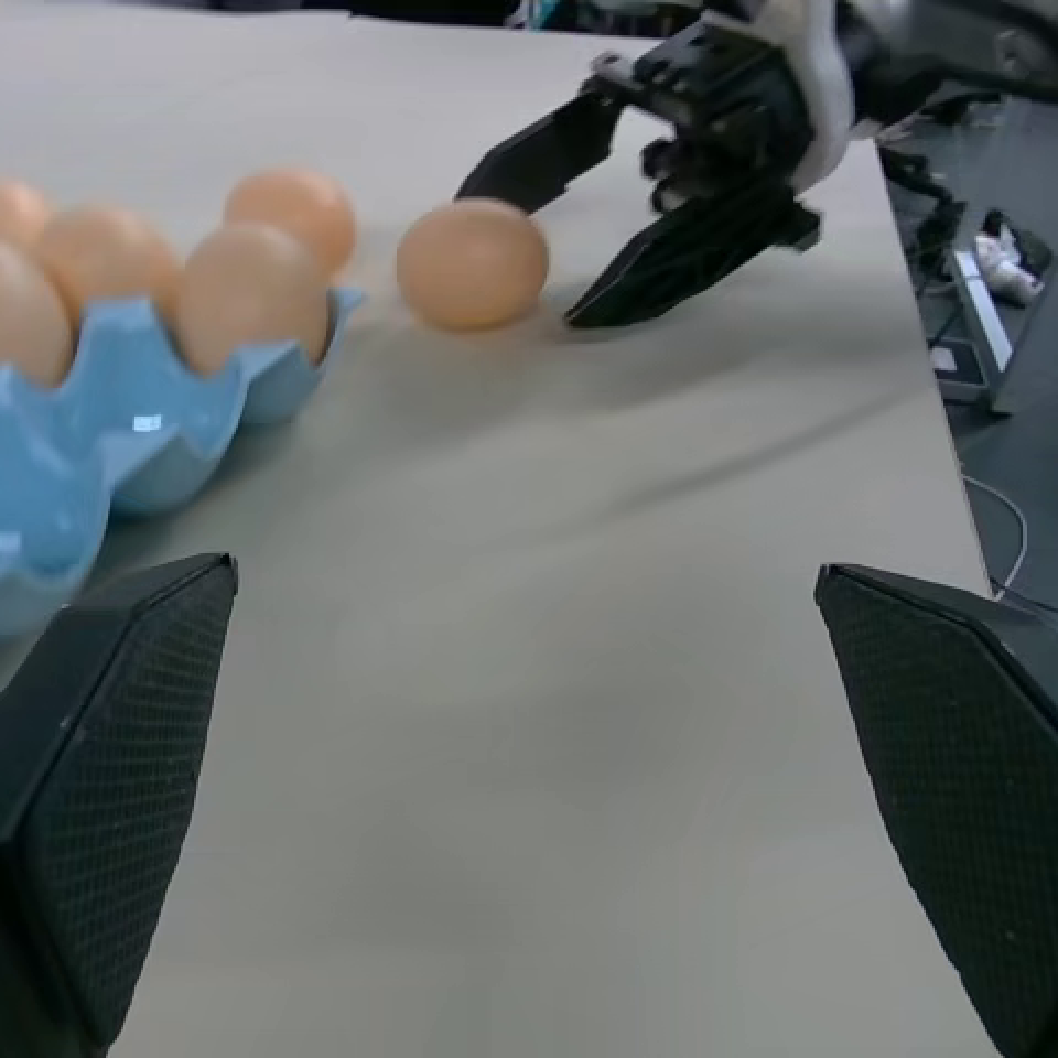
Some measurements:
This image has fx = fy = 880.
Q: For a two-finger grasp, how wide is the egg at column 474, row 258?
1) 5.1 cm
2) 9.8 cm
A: 1) 5.1 cm
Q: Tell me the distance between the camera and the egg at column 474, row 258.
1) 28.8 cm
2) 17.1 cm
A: 1) 28.8 cm
